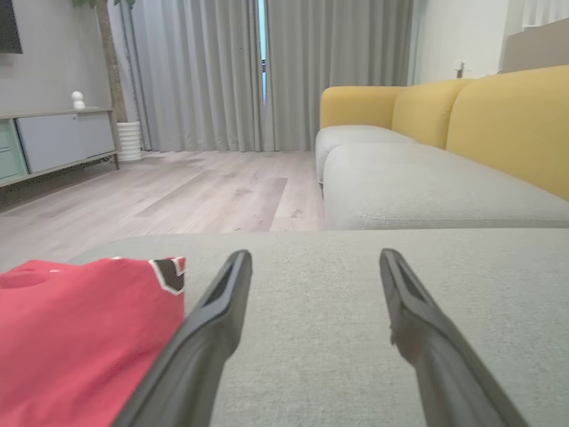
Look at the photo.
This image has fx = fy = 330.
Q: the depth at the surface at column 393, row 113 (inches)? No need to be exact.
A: 104 inches
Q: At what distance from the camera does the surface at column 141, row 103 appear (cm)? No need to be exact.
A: 374 centimetres
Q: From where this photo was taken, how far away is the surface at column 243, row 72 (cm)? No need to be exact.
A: 357 centimetres
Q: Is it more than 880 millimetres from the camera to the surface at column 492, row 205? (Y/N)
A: N
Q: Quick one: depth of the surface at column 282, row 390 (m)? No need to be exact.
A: 0.22 metres
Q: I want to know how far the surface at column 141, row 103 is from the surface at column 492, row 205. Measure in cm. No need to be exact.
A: 384 centimetres
